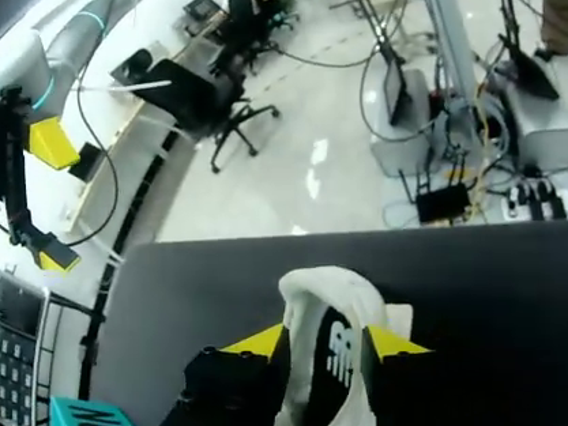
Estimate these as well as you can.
I need the actual distance from the spot at pixel column 143, row 165 to the spot at pixel column 553, row 260, not the on-screen one. [cm] Return JSON. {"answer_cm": 331.0}
Tell me how far into the scene the spot at pixel column 143, row 165 sits, measured from the camera. [cm] Return JSON. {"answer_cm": 288.9}
What's the spatial distance between the spot at pixel column 402, row 131 and the spot at pixel column 206, row 26? [cm] Return JSON. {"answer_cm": 342.3}
What's the z-distance of the spot at pixel column 463, row 109 from the camera? [cm] Return JSON. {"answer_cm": 81.1}
